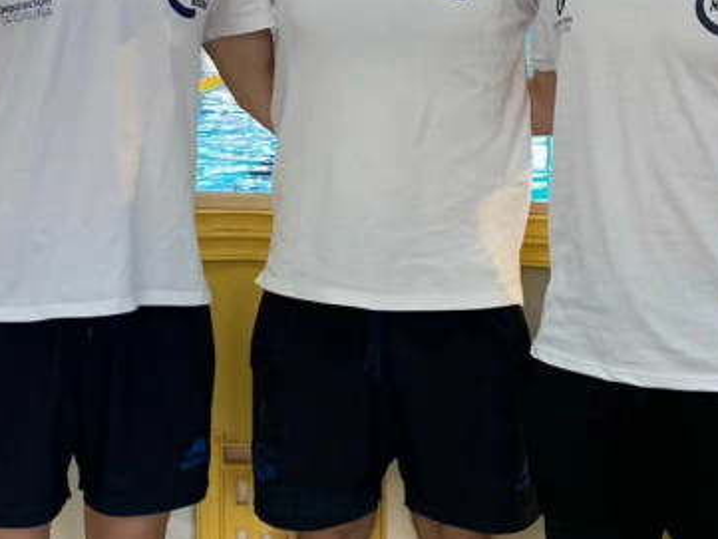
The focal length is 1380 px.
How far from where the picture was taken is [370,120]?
1.94m

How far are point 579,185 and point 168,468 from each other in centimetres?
73

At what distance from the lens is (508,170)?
1.99m

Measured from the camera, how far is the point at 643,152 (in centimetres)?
176

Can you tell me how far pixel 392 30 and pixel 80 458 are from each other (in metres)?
0.77

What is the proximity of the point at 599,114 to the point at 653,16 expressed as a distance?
0.14m

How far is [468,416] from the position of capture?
6.67 ft

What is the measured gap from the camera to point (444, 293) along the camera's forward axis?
6.46 feet

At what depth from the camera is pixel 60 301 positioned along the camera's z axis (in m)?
1.93

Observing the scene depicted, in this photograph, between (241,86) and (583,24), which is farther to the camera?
(241,86)

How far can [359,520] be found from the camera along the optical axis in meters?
2.15

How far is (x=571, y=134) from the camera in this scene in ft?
5.97

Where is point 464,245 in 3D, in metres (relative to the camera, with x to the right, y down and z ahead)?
(0.15, -0.03, 1.97)

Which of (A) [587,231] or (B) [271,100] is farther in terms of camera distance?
(B) [271,100]

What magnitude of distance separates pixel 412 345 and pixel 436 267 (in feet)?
0.41

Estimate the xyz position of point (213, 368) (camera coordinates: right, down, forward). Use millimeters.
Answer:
(-218, 150, 2090)

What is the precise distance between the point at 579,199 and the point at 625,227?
0.25ft

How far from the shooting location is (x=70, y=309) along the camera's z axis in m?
1.93

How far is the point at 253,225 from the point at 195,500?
49 centimetres

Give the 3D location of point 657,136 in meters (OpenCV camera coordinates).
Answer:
(0.38, -0.17, 1.76)
